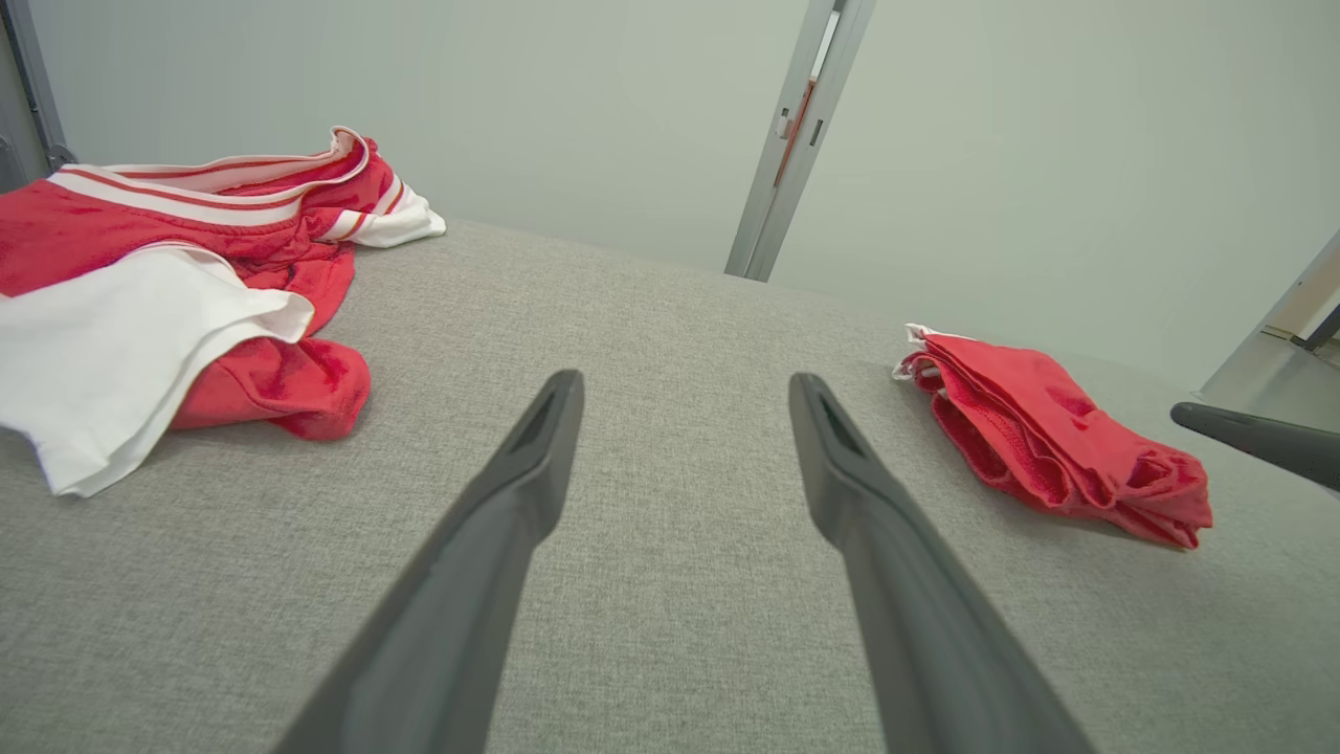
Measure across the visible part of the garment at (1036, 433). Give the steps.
True size ≈ 20.5 cm
Edges: (917, 350), (1197, 546)
Size in the image = √((1197 - 917)² + (546 - 350)²) = 342 px
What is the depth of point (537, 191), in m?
0.745
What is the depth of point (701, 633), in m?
0.196
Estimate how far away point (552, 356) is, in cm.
30.3
